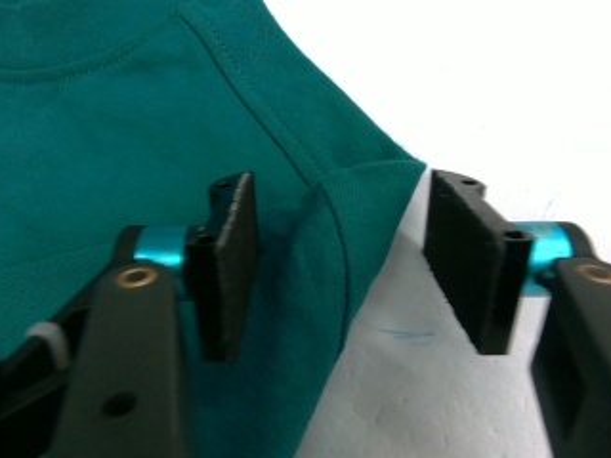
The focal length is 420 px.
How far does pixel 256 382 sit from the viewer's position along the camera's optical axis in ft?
0.289

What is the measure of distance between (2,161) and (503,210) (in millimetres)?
142

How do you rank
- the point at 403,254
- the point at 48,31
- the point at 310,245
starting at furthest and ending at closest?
the point at 48,31 → the point at 403,254 → the point at 310,245

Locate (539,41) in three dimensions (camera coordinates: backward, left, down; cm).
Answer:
(-13.2, -7.6, -6.1)

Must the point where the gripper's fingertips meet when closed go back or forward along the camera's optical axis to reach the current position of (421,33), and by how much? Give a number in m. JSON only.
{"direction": "forward", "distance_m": 0.022}

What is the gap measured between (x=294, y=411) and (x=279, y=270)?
0.030 meters

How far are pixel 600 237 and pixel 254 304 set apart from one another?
0.093m

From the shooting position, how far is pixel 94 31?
0.432ft

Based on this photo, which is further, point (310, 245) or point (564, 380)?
point (310, 245)

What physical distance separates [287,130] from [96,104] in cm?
5.8

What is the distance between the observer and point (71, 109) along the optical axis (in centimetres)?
12.4

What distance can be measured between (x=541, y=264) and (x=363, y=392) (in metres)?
0.050

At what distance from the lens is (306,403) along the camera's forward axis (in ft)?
0.290

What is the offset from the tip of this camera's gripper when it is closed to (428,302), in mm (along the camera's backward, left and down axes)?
(6, -22, 12)

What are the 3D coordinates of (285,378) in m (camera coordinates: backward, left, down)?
(-0.087, 0.004, 0.031)

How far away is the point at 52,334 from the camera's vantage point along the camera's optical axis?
0.209ft

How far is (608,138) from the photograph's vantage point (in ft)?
0.394

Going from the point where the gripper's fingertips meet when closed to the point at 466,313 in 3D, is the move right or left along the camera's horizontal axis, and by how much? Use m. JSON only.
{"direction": "right", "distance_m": 0.021}

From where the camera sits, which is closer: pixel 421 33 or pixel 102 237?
pixel 102 237

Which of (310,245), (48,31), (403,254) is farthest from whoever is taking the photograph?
(48,31)

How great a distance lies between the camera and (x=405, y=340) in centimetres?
10.3

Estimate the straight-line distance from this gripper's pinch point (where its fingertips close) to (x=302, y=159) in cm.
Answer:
2.7

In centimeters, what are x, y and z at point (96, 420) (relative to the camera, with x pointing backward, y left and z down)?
(-4.7, 2.3, 2.2)

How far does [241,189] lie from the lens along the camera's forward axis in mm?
88

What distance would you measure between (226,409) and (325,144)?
0.073 metres

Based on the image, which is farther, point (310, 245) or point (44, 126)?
point (44, 126)

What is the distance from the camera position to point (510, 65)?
129mm
